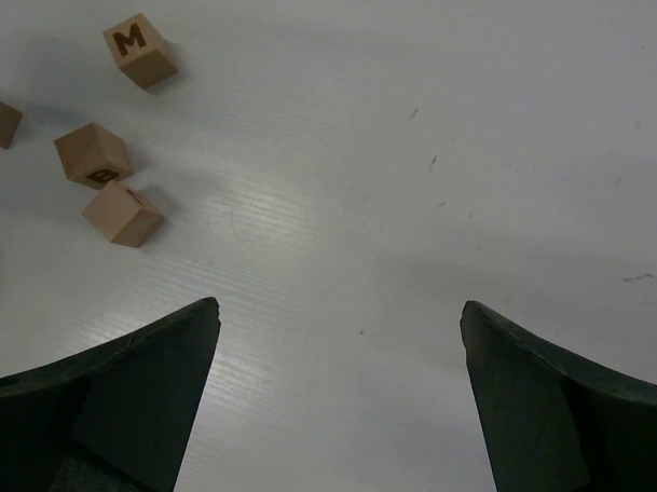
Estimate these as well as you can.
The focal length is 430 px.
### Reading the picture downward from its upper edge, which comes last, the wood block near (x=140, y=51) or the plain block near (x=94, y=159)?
the plain block

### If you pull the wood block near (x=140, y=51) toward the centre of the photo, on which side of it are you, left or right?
right

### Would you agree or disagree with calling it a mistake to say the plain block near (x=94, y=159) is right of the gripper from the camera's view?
agree

